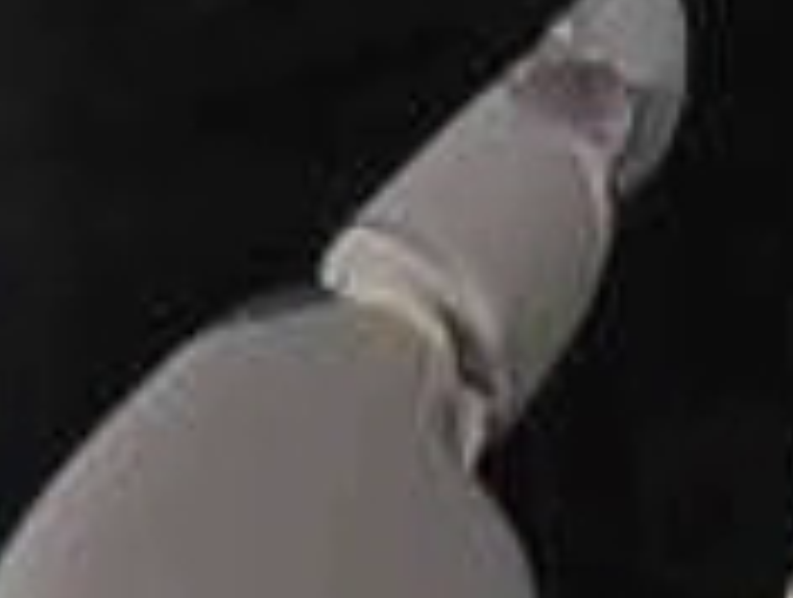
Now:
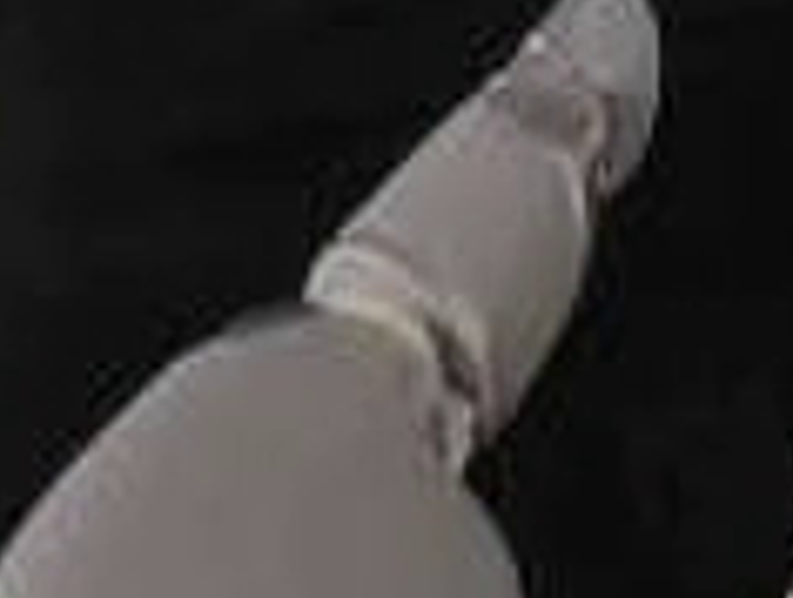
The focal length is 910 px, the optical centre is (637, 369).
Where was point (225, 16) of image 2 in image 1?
out of view
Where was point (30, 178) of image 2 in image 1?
[50, 146]
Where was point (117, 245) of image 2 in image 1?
[140, 204]
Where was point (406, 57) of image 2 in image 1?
out of view
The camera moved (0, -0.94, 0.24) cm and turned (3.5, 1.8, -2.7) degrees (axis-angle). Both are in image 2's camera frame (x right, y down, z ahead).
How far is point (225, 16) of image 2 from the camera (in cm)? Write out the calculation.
Same point in image 1: out of view, so can't triangulate
Depth: about 108.1 cm
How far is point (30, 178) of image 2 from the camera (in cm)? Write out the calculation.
Same point in image 1: (50, 146)
Lens distortion: too large to triangulate
Depth: about 106.0 cm
